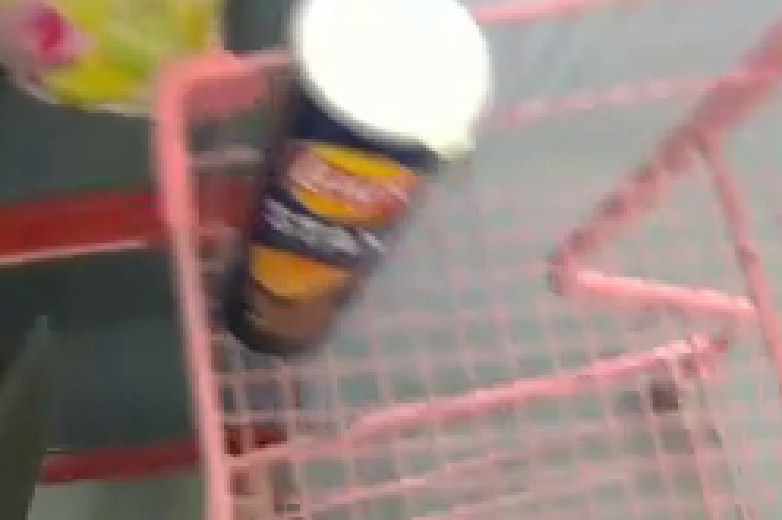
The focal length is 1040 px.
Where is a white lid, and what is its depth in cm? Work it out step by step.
Position in the image: (386, 39)
Edge pixels: (291, 26), (491, 83)
Size in the image = √((491 - 291)² + (83 - 26)²) = 208 px
True size ≈ 6.9 cm
Distance from the camera = focal length × true size / size in the image = 1040 × 6.9 / 208 = 34.5 cm
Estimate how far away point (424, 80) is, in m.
0.346
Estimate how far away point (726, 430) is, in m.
1.144
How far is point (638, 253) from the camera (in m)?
1.232
